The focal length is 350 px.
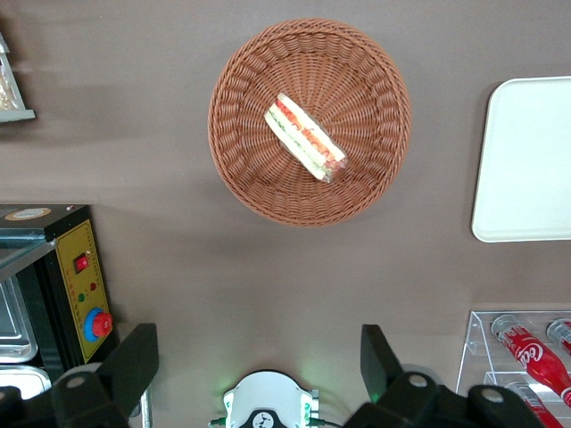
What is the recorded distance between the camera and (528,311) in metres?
0.65

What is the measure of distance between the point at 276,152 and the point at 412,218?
26.2 centimetres

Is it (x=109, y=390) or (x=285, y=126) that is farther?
(x=285, y=126)

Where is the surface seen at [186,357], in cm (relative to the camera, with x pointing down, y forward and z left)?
(28.6, 71.2, 21.1)

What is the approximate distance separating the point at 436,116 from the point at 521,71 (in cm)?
13.3

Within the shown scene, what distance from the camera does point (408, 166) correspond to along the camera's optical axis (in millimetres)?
568

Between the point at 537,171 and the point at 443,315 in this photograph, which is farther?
the point at 443,315

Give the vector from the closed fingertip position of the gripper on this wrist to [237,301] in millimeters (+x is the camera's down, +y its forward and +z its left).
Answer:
(107, 500, 84)

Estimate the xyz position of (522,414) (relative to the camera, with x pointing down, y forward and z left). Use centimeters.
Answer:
(5.0, 8.9, -6.0)

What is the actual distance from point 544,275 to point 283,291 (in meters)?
0.48

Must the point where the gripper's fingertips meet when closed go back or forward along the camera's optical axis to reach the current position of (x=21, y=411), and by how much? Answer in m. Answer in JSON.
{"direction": "back", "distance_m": 0.065}

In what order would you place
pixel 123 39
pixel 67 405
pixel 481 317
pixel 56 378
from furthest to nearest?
pixel 481 317 > pixel 56 378 > pixel 123 39 > pixel 67 405

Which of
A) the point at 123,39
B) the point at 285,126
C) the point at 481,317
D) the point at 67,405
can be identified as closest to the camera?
the point at 67,405

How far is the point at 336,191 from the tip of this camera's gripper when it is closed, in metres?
0.43

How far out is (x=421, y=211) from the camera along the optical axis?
1.947 ft

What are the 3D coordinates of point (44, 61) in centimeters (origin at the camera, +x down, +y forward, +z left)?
(-24.0, 52.8, 37.4)

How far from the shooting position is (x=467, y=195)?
58.2 cm

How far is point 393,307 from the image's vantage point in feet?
2.16

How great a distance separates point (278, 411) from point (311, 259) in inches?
11.30

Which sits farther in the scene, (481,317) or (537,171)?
(481,317)

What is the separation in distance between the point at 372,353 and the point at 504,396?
0.138 ft

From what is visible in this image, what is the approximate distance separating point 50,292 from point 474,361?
0.78 m

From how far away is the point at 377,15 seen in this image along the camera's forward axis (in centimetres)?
49.5

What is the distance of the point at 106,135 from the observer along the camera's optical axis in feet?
1.85

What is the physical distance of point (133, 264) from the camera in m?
0.64

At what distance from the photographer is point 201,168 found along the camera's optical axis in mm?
577

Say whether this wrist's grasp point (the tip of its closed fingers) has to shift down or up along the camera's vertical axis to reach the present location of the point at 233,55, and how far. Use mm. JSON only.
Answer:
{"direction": "up", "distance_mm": 273}
